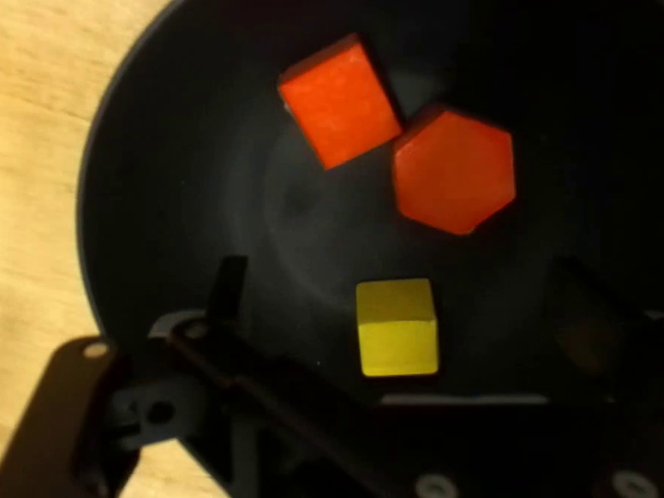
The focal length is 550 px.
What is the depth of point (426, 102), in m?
0.18
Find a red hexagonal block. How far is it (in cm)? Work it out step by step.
Pixel: (455, 173)
Endpoints: (393, 153), (515, 193)
Apparent span = √((515 - 393)² + (193 - 153)²) = 128 px
True span ≈ 4.0 cm
Distance from the camera = focal length × true span / apparent span = 550 × 4.0 / 128 = 17.2 cm
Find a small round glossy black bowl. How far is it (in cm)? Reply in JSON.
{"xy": [166, 176], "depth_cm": 16.3}
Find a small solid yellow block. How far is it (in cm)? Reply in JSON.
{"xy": [397, 330], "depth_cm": 19.1}
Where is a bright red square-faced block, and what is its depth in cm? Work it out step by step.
Pixel: (341, 105)
Endpoints: (313, 55), (363, 153)
Apparent span = √((363 - 313)² + (153 - 55)²) = 110 px
True span ≈ 3.4 cm
Distance from the camera = focal length × true span / apparent span = 550 × 3.4 / 110 = 17.0 cm
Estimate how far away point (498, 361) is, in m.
0.20
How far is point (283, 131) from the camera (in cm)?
18.9
